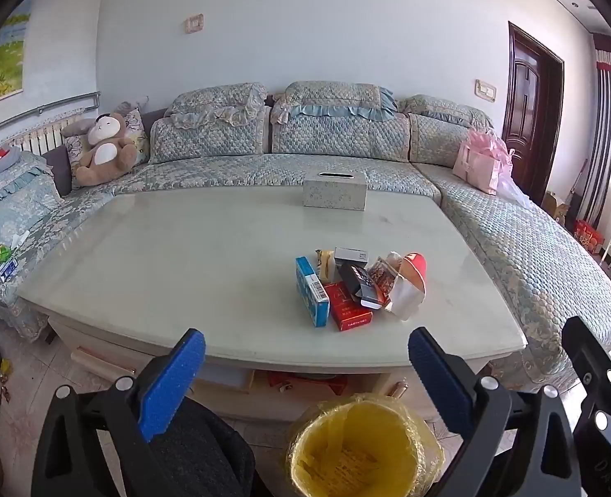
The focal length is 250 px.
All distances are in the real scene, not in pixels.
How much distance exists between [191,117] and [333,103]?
3.291ft

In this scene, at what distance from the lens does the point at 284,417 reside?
1.880ft

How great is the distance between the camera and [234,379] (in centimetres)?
54.8

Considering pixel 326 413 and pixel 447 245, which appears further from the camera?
pixel 447 245

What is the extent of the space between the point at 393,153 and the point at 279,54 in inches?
45.90

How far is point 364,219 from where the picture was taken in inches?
28.07

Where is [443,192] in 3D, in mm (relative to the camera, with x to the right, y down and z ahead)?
(703, -291, 1140)

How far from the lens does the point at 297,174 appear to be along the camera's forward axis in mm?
1211

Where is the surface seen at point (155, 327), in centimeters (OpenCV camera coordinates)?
(-26.6, 13.7, 37.8)

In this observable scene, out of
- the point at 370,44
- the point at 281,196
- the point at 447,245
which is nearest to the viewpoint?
the point at 447,245

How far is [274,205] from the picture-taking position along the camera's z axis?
0.78m

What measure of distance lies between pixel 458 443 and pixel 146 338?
3.007 feet

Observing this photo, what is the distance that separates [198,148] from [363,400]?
1739 mm

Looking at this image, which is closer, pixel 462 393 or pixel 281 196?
pixel 462 393

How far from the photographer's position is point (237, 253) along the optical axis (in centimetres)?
56.4

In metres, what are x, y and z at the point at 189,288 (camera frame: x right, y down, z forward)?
(-0.230, 0.078, 0.464)

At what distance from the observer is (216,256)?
21.78 inches

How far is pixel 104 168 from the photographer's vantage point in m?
1.26

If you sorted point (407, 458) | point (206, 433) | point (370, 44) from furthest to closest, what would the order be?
point (370, 44)
point (407, 458)
point (206, 433)

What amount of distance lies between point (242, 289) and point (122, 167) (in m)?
1.57

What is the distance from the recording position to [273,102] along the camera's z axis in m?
1.63

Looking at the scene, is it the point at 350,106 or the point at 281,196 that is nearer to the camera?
the point at 281,196

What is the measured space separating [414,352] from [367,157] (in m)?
1.63
